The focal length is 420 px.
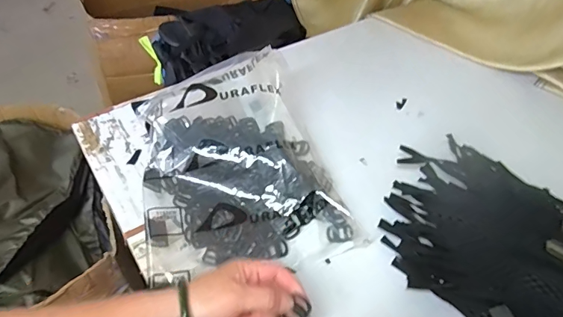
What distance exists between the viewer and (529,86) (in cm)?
81.6

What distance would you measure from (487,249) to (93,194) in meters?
0.861

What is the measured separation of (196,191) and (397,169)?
31.4cm

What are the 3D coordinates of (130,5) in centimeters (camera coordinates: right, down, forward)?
(-59.9, -60.5, 168.0)

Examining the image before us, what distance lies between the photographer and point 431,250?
1.789ft

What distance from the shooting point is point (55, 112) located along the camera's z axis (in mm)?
1062

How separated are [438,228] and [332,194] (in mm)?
151

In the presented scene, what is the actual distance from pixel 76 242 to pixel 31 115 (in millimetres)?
341

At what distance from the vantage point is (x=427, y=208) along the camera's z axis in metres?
0.579

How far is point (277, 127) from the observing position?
696 millimetres

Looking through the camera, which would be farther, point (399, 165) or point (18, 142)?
point (18, 142)

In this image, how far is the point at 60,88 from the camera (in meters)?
1.873

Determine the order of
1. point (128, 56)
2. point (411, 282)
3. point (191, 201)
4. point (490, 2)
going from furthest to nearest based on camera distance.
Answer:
1. point (128, 56)
2. point (490, 2)
3. point (191, 201)
4. point (411, 282)

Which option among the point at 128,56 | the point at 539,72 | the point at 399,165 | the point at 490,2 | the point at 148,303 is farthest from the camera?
the point at 128,56

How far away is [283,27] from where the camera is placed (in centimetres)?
102.6

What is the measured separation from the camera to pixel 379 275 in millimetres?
551

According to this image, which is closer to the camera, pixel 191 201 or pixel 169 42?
pixel 191 201

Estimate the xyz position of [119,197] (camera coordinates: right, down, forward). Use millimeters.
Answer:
(-237, 56, 619)

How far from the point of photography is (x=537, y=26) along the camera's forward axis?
32.81 inches

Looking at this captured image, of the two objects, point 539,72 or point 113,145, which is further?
point 539,72

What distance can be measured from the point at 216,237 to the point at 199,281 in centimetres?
15.5

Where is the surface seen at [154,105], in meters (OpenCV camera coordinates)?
(-0.197, -0.083, 0.657)

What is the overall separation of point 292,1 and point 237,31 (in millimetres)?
296
